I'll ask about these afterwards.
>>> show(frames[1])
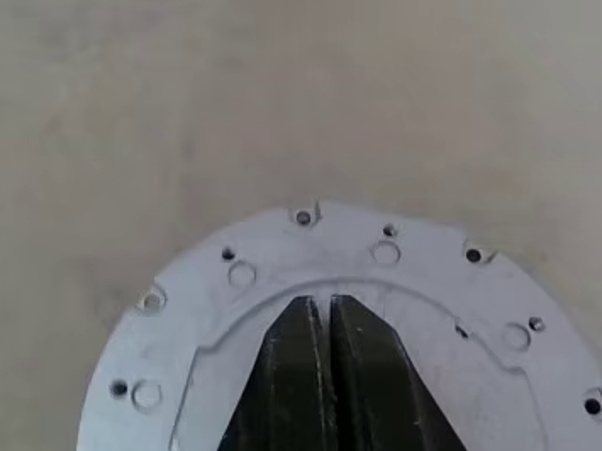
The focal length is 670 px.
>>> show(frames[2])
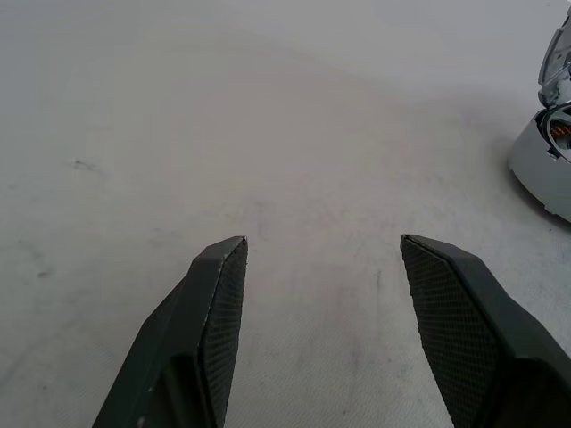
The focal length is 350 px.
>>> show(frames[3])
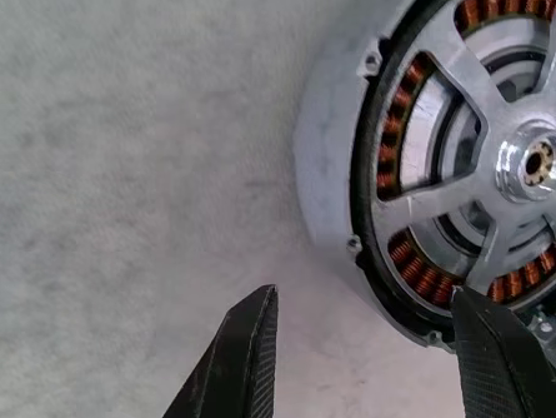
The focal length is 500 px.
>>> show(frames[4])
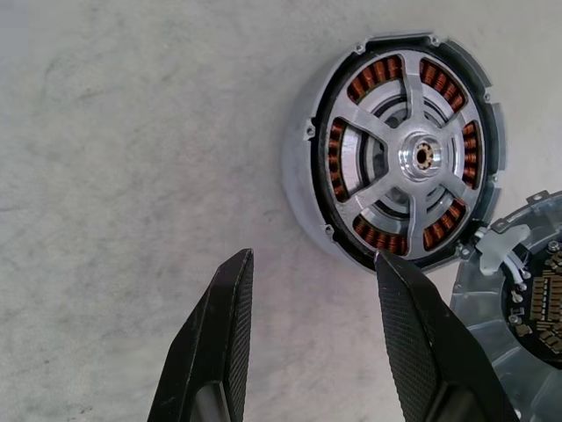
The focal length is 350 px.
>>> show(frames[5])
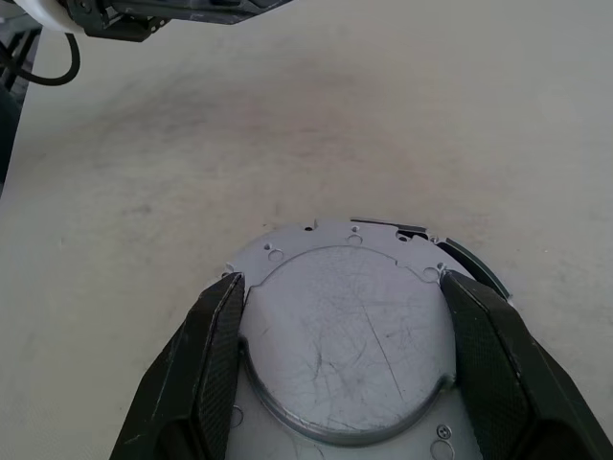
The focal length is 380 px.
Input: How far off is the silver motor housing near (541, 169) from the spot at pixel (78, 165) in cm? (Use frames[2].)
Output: 22.1cm or so.
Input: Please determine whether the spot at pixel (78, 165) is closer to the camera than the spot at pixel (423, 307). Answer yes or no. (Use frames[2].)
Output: no
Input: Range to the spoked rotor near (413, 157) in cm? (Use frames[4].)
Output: About 13.4cm from the camera.
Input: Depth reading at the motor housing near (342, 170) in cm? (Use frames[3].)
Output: 11.2cm from the camera.
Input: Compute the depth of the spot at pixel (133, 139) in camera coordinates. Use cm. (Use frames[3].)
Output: Its depth is about 11.5cm.
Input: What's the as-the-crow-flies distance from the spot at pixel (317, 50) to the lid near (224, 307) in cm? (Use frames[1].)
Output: About 9.3cm apart.
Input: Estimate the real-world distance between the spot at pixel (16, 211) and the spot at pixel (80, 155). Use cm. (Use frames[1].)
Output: It's about 2.0cm.
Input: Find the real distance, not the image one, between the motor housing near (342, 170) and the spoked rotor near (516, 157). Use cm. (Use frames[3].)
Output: approx 4.0cm
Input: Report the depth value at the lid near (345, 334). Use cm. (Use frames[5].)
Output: Estimated at 9.4cm.
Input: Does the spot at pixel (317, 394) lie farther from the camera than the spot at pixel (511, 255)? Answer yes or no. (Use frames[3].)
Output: yes
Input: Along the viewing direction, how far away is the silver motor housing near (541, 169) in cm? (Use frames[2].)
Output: It's roughly 17.5cm from the lens.
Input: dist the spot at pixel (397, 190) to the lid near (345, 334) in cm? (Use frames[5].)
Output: Estimated: 8.8cm.
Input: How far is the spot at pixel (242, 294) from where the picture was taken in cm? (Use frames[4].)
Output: Looks like 8.0cm.
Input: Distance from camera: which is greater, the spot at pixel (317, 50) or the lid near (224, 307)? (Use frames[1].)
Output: Farther: the spot at pixel (317, 50)
